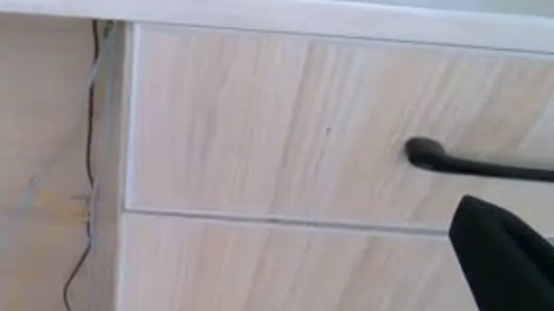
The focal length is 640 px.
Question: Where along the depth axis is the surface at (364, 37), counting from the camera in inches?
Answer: Measured from the camera, the surface at (364, 37) is 13.6 inches away.

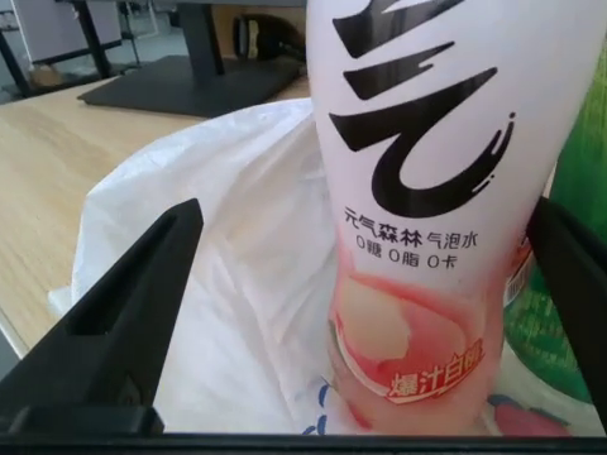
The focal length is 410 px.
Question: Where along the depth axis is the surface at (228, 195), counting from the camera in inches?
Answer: Measured from the camera, the surface at (228, 195) is 7.5 inches away.

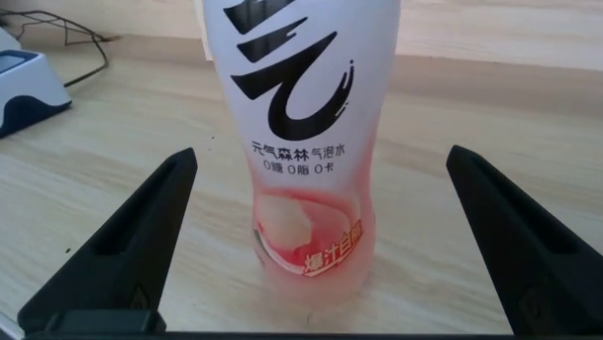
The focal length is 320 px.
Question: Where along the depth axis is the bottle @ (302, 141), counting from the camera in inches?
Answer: Measured from the camera, the bottle @ (302, 141) is 4.2 inches away.

